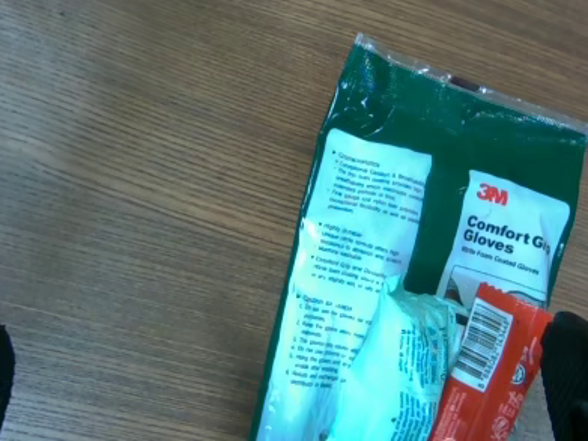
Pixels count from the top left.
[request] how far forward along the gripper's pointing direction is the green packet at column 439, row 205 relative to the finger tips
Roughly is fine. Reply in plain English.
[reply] Along the gripper's pointing direction, the green packet at column 439, row 205 lies ahead of the fingertips by 5 in.
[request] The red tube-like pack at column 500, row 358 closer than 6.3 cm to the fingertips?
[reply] No.
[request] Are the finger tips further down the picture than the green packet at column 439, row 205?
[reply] Yes.
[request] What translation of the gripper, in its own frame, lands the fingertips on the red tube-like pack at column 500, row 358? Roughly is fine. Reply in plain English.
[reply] In the gripper's own frame, the offset from the fingertips to the red tube-like pack at column 500, row 358 is 3 in right, 3 in down and 3 in forward.
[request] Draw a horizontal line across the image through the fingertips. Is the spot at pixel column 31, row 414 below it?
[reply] Yes.
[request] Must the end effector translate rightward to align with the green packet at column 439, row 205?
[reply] Yes.
